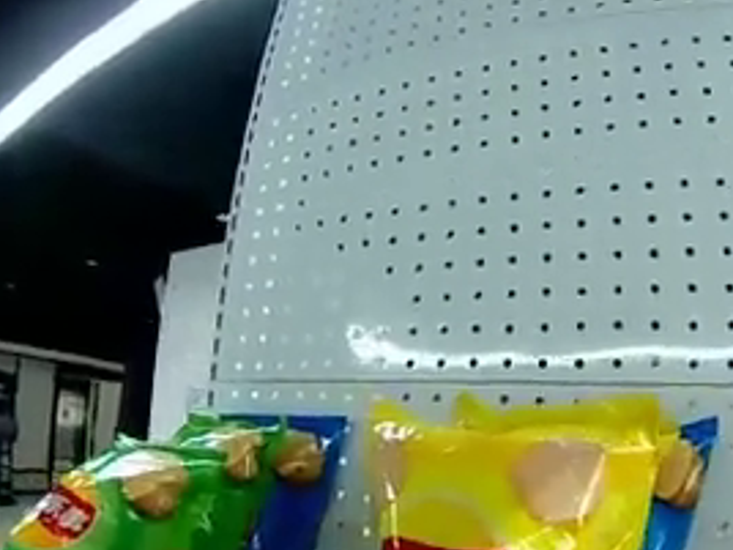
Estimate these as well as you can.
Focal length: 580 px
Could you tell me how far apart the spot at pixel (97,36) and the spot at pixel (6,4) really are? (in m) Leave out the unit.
0.87
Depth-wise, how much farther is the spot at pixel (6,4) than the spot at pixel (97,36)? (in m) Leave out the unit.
0.33
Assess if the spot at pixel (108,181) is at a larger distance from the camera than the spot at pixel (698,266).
yes
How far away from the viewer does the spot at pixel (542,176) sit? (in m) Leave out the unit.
0.40
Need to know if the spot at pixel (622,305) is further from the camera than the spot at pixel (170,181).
no
